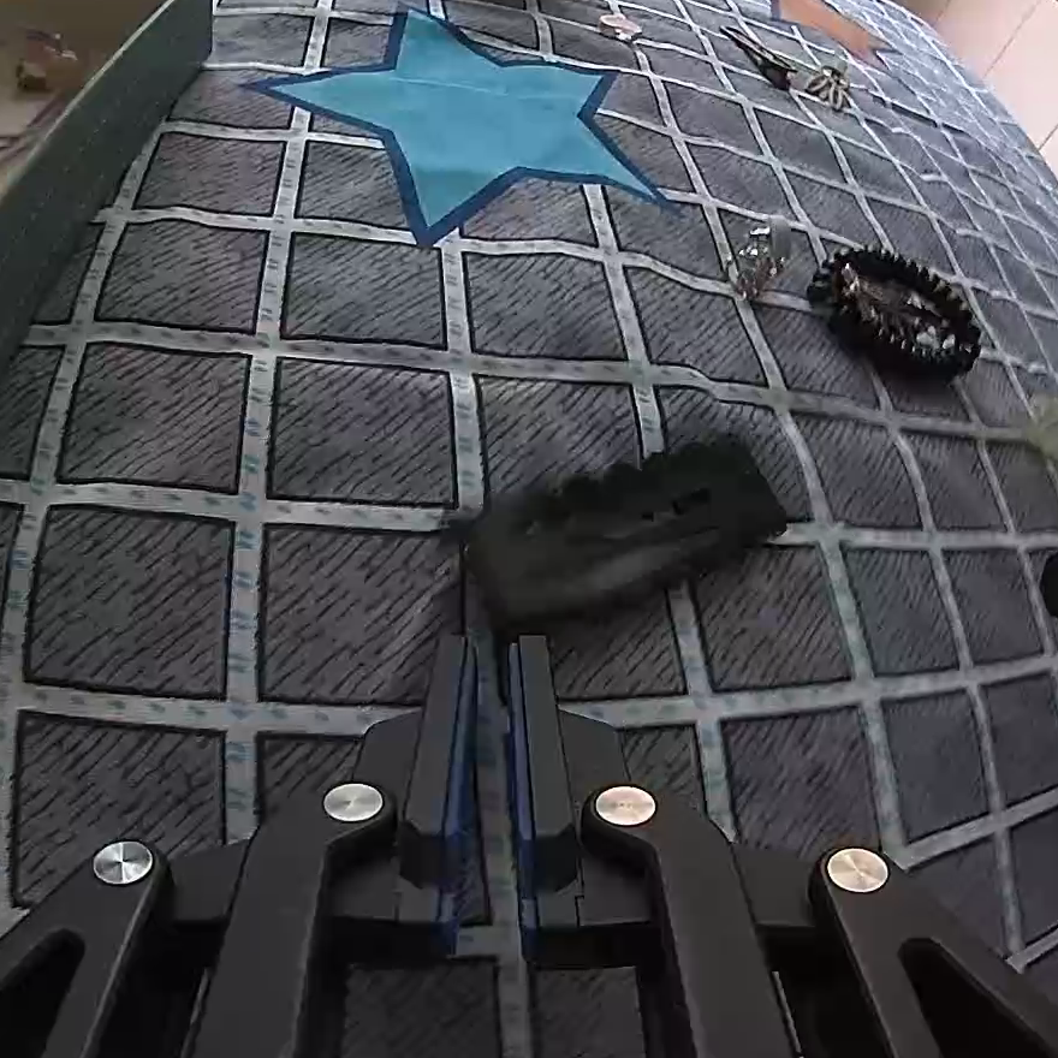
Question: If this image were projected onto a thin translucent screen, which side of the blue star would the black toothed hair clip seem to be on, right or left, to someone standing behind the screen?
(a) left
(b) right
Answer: (a)

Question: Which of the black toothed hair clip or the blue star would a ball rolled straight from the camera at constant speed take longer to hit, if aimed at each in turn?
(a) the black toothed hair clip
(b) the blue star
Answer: (b)

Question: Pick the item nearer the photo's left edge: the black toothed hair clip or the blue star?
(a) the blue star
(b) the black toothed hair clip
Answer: (a)

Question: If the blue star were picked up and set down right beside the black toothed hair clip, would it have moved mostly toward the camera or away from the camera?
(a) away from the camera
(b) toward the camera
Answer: (b)

